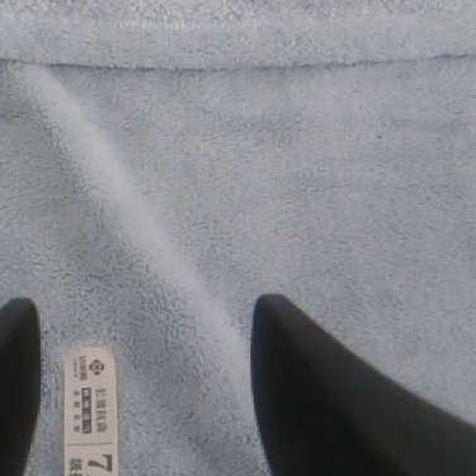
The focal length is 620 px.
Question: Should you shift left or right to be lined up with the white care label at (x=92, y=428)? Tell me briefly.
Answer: Easy: left.

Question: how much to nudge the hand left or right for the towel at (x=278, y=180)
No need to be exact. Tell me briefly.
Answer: Something like 5 cm right.

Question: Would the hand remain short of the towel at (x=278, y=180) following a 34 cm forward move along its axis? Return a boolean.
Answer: False

